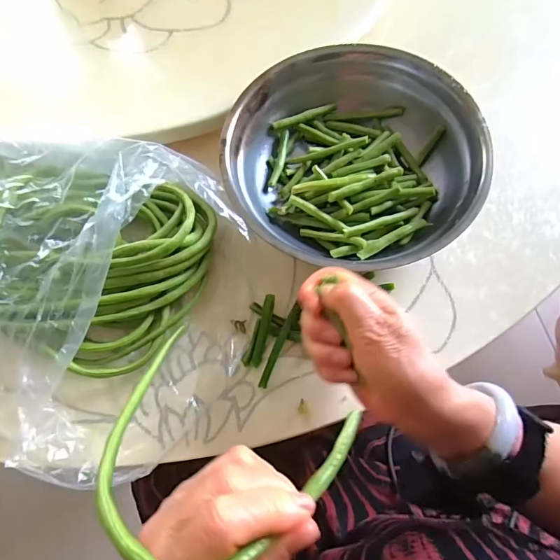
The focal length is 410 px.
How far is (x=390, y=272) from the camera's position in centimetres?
36.1

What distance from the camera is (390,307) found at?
0.265 m

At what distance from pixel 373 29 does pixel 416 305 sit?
1.000 feet

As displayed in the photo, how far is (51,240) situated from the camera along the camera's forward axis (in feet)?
1.113

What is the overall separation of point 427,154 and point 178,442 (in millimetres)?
343

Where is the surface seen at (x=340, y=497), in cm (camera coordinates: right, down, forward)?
(6.2, 22.4, 41.8)

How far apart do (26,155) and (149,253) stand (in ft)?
0.514

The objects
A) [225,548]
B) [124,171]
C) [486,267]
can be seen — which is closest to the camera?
[225,548]

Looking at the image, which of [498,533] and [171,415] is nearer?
[498,533]

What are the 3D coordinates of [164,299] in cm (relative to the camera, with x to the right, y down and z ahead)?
(-9.7, 1.6, 34.0)

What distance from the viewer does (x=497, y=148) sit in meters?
0.398

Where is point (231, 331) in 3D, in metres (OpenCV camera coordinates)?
(-0.042, 0.045, 0.354)

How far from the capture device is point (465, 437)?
0.264 metres

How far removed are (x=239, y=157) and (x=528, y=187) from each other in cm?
27.8

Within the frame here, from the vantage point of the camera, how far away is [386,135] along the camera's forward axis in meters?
0.383

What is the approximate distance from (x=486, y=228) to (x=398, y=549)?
0.897 feet

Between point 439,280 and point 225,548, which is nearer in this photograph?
point 225,548

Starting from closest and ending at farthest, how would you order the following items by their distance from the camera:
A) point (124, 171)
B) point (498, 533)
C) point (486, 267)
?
point (498, 533), point (124, 171), point (486, 267)

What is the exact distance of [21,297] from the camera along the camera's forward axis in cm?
33.5

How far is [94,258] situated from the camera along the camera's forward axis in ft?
1.033

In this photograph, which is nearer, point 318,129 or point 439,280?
point 439,280

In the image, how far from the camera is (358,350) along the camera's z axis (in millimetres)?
258

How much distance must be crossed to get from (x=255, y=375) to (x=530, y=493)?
212 millimetres
